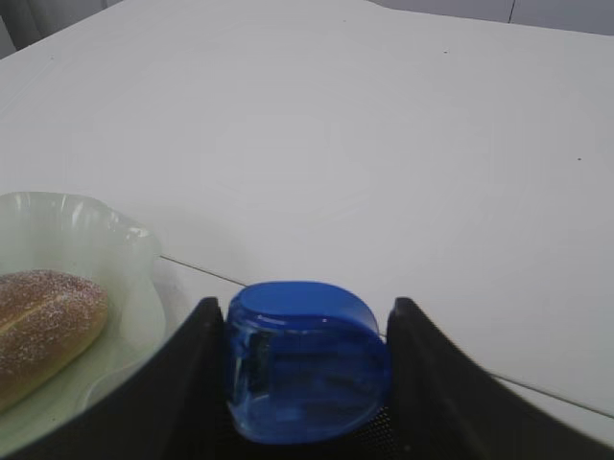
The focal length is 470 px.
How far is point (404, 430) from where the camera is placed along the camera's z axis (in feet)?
0.320

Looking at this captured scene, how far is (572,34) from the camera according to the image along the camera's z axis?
25.30 inches

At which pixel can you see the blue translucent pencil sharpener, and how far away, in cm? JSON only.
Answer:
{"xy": [306, 360], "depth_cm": 10.6}

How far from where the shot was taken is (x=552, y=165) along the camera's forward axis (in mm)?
429

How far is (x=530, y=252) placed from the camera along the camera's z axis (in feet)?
1.150

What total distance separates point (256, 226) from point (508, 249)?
19.5 centimetres

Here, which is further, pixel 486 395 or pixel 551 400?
pixel 551 400

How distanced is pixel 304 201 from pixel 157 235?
12.4cm

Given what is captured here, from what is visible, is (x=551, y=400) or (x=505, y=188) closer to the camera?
(x=551, y=400)

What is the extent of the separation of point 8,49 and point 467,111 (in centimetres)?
108.9

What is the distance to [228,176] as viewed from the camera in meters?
0.435

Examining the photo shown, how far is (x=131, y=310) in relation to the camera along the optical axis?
0.284 meters

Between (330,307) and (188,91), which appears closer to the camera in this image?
(330,307)

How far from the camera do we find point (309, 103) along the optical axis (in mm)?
533

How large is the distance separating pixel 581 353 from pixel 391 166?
21.6 centimetres

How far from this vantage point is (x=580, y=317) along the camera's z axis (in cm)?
30.7

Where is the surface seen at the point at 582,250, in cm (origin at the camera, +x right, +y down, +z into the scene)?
(20.2, 2.9, 35.0)

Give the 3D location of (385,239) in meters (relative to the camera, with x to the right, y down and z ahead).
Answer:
(0.060, 0.021, 0.367)
